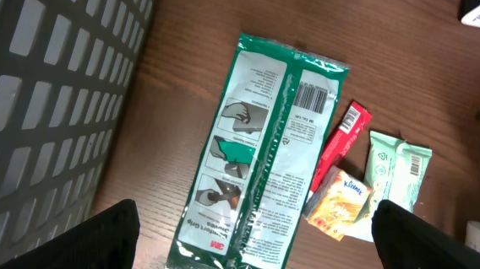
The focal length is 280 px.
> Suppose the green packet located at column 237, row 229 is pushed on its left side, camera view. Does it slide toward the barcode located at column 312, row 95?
yes
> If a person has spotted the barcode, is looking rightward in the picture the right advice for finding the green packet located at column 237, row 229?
no
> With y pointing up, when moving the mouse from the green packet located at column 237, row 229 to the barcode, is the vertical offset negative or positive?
positive
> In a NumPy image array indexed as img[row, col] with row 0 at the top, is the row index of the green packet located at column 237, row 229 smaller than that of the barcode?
no
